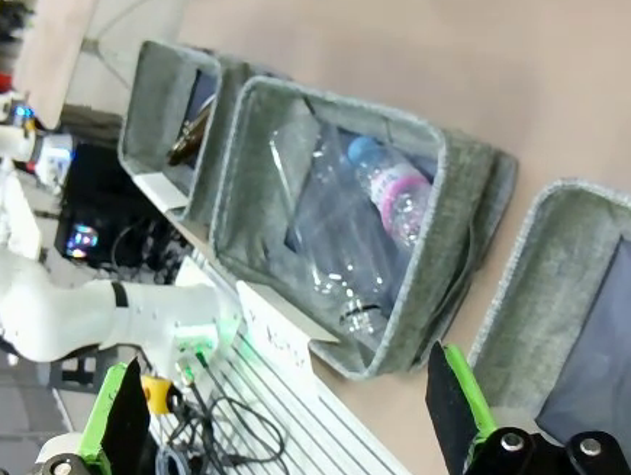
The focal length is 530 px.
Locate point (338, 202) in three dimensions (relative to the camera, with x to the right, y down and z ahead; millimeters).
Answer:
(26, -39, 594)

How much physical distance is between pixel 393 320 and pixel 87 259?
240.2 cm

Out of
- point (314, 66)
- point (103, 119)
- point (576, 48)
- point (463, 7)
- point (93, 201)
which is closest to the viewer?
point (576, 48)

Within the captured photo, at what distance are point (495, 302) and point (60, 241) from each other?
8.419 feet

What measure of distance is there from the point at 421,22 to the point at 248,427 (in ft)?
2.197

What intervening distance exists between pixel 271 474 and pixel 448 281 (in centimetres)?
51.9

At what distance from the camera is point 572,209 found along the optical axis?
346 millimetres

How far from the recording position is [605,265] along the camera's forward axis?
0.363 meters

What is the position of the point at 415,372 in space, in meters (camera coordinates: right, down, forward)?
(0.097, 0.128, 0.492)

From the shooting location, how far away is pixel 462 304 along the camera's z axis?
465 mm

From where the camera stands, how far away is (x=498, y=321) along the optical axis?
1.170 feet

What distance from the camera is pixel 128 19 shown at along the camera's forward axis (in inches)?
70.74

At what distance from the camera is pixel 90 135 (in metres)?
1.829

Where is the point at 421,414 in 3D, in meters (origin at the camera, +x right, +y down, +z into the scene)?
(0.103, 0.167, 0.479)

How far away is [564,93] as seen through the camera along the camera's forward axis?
416 mm

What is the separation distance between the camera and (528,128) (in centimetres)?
44.0

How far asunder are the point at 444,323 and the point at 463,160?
15.2 cm

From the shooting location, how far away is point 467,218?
0.422 m

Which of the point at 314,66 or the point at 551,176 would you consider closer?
the point at 551,176

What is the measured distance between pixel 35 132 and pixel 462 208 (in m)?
1.781

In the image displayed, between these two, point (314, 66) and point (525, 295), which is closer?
point (525, 295)

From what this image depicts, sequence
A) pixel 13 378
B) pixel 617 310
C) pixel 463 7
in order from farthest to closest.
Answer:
pixel 13 378 > pixel 463 7 > pixel 617 310

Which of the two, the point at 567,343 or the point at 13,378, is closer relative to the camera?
the point at 567,343
